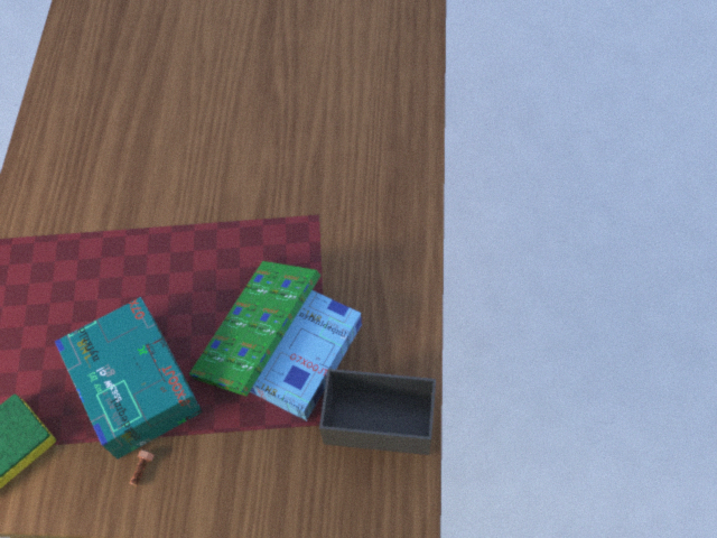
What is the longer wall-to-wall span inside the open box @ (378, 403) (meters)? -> 0.118 meters.
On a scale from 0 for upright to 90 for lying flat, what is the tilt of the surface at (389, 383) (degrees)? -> 0 degrees.
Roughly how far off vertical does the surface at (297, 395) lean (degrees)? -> 90 degrees.
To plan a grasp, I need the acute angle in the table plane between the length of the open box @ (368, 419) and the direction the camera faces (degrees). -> 79 degrees.
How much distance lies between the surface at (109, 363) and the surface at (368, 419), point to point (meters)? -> 0.308 meters.
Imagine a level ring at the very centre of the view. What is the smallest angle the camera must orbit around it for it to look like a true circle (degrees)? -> 28 degrees.
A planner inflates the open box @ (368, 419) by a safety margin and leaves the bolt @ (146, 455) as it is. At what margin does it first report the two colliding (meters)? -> 0.197 meters.
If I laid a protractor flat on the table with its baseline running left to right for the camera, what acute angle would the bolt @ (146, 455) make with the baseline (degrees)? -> 73 degrees.
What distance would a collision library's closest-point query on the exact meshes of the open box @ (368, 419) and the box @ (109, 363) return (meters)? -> 0.149 meters.
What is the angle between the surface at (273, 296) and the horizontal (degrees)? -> 30 degrees.
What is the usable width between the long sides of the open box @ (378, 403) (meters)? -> 0.065 meters.
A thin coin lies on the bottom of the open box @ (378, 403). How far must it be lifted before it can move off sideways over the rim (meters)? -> 0.060 meters.
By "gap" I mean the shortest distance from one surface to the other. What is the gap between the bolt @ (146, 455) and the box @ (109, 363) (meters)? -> 0.007 meters.
